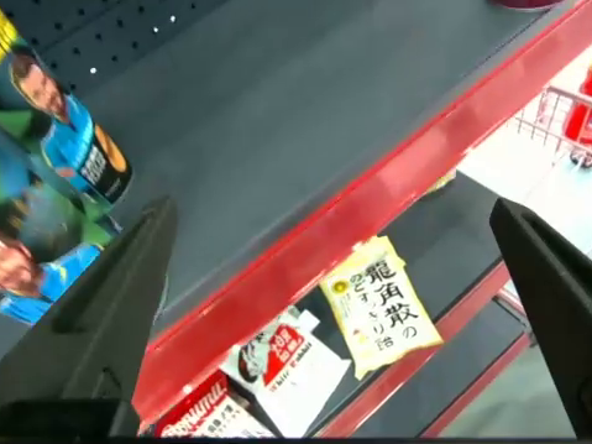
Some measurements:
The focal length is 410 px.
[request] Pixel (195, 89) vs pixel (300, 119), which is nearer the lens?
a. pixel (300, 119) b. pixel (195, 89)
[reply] a
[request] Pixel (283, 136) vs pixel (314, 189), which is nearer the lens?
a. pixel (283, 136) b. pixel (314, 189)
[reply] b
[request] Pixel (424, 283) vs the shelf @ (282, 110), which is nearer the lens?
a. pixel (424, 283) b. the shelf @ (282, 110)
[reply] b
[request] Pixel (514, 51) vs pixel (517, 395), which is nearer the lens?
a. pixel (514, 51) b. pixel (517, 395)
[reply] a
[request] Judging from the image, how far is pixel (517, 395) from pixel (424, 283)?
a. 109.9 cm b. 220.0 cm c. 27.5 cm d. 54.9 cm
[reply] d
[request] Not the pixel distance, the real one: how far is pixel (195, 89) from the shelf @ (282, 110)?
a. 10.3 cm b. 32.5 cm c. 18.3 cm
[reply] a
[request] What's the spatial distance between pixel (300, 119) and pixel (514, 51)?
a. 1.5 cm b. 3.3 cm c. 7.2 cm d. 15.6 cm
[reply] d
